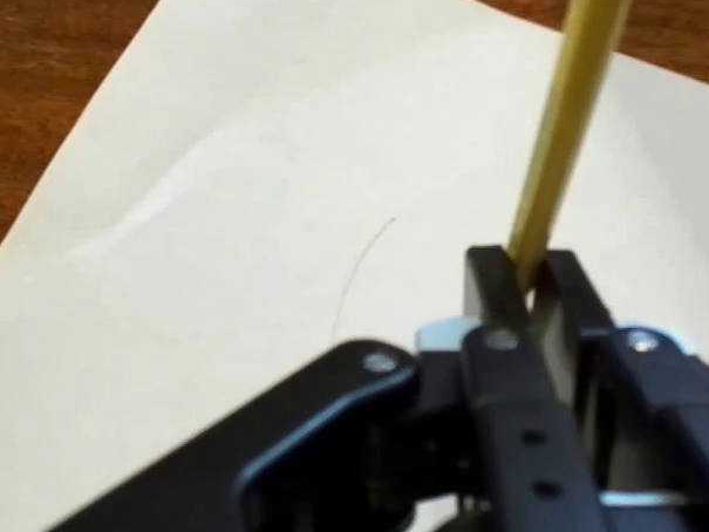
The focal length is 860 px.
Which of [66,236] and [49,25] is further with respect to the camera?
[49,25]

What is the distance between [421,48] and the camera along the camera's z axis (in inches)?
10.40

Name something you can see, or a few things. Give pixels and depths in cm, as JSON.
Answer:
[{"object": "paper", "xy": [193, 179], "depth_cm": 26.3}]

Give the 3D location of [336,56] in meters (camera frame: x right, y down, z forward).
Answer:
(-0.006, -0.066, 0.269)

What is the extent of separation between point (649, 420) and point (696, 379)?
0.02 meters

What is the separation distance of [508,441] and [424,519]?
125mm

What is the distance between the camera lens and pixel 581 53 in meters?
0.11

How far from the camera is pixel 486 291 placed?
0.15 meters

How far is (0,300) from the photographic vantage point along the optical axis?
0.854ft

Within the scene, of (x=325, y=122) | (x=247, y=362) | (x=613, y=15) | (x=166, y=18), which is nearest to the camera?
(x=613, y=15)

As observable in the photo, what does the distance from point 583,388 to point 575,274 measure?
25mm

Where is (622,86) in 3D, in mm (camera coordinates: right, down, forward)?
(78, -53, 247)

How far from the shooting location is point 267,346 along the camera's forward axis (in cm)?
24.0

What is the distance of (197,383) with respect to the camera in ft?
0.79

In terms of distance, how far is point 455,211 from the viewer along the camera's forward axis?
24.4 cm

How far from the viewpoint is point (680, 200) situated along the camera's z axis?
233 mm

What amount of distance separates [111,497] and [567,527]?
0.158 feet

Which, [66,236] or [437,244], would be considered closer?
[437,244]
